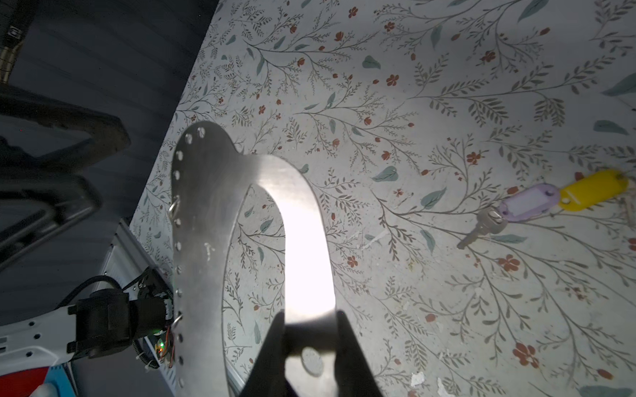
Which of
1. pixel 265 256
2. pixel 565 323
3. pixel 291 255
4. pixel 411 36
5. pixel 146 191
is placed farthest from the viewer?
pixel 146 191

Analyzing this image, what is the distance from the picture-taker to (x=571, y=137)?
235 millimetres

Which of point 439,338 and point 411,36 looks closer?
point 439,338

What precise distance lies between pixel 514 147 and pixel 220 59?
0.56 meters

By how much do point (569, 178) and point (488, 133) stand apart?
0.259 feet

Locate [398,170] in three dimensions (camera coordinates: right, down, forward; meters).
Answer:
(0.102, -0.033, 0.309)

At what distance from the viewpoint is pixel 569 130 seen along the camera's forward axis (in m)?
0.24

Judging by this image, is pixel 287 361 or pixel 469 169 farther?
pixel 469 169

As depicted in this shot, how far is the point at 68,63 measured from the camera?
46.3cm

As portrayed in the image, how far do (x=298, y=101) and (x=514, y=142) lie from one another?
298 millimetres

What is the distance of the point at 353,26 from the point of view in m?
0.37

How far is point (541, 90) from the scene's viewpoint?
251 mm

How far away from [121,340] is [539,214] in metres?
0.59

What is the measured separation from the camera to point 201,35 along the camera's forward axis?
2.062 ft

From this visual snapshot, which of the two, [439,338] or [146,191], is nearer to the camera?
[439,338]

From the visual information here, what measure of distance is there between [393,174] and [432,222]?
71 mm

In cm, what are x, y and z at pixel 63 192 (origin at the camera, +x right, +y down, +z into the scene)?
(-9.2, -0.2, 8.6)

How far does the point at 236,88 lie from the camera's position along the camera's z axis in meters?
0.49

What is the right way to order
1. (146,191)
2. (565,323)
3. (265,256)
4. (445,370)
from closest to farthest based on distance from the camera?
1. (565,323)
2. (445,370)
3. (265,256)
4. (146,191)

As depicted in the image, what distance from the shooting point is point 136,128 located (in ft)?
1.96

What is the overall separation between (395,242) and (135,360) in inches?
23.02

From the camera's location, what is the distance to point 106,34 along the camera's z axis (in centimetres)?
48.8

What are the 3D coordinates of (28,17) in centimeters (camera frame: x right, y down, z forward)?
(-39.5, -23.1, 31.4)
